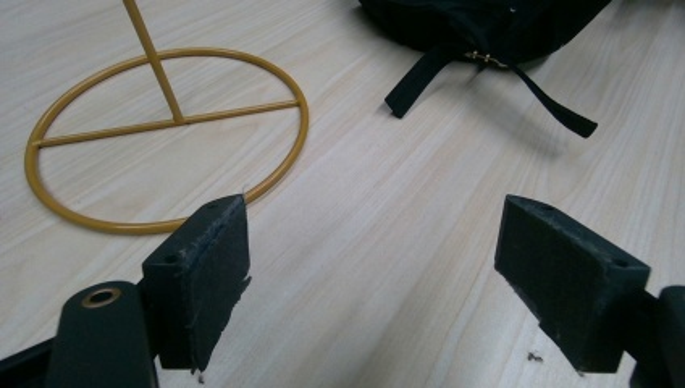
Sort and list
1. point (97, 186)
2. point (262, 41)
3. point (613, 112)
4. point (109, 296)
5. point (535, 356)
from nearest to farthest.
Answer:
1. point (109, 296)
2. point (535, 356)
3. point (97, 186)
4. point (613, 112)
5. point (262, 41)

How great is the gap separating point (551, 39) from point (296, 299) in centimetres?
23.6

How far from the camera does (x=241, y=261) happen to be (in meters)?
0.091

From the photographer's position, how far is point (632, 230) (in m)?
0.181

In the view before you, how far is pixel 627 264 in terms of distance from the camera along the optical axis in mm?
64

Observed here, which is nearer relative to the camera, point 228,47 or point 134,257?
point 134,257

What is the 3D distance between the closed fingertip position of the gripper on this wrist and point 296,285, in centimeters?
6.2

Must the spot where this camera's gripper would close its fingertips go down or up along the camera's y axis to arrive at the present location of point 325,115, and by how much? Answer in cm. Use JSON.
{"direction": "up", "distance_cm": 5.8}

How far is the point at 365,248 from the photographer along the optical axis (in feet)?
0.555

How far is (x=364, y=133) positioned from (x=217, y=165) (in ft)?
0.292

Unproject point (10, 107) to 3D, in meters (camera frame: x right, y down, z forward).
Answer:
(-0.210, -0.055, 0.220)

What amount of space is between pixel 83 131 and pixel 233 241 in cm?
18.5

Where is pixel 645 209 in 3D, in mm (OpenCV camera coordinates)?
(165, 8, 189)

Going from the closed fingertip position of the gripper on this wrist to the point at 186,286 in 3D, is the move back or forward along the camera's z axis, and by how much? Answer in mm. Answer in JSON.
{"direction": "back", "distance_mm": 49}

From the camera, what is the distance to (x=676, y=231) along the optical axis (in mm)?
182

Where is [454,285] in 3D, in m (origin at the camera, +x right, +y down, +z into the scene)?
(0.051, 0.041, 0.159)

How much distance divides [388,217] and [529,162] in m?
0.097

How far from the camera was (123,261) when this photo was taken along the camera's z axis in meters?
0.160

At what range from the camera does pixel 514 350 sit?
143 mm

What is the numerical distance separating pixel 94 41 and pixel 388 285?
288 mm

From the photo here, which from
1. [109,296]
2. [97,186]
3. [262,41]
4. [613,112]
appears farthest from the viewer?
[262,41]

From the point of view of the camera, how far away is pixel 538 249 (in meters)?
0.082

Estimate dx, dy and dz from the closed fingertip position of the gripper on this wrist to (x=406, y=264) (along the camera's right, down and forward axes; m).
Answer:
(0.020, 0.025, 0.051)

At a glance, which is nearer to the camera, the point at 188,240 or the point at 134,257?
the point at 188,240

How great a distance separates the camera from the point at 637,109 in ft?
0.794

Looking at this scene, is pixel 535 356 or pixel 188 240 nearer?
pixel 188 240
